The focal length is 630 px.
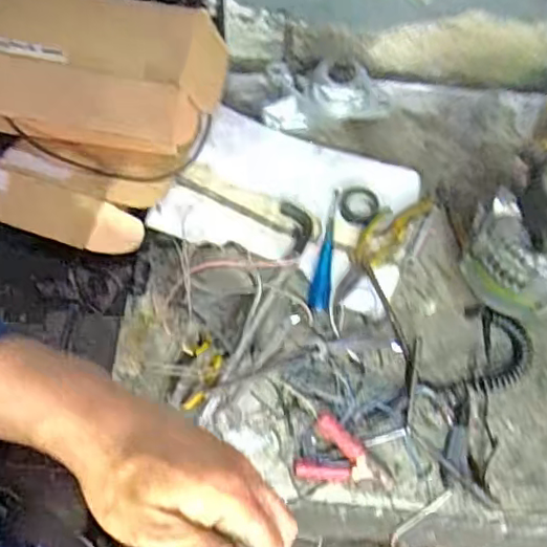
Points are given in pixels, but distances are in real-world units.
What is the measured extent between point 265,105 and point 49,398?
737mm

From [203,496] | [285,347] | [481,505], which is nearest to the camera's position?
[203,496]

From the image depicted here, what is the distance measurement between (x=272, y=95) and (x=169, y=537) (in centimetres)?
81.3

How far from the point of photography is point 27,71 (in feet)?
2.415

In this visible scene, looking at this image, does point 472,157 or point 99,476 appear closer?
point 99,476

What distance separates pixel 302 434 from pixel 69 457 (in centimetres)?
49.3

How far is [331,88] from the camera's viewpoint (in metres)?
0.942

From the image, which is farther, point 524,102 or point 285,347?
point 524,102

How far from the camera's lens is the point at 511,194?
749 millimetres

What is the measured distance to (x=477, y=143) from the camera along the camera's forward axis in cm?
103.0

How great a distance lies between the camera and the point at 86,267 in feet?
2.880

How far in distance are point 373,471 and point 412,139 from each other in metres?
0.542

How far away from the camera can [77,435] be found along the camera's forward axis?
1.071ft

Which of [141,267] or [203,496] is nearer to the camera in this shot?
[203,496]

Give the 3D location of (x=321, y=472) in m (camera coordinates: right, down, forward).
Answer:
(0.058, 0.241, 0.757)

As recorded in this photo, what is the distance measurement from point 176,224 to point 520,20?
63.3cm

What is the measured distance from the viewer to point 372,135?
3.403 feet

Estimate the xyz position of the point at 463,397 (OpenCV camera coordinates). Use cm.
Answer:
(24.5, 16.0, 80.9)

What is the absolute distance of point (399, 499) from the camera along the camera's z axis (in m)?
0.759

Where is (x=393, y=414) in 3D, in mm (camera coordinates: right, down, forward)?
(152, 179, 798)

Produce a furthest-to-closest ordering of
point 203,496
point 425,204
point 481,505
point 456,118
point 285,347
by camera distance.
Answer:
point 456,118 → point 425,204 → point 285,347 → point 481,505 → point 203,496

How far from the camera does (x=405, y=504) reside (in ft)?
2.488

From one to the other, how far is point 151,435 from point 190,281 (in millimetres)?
522
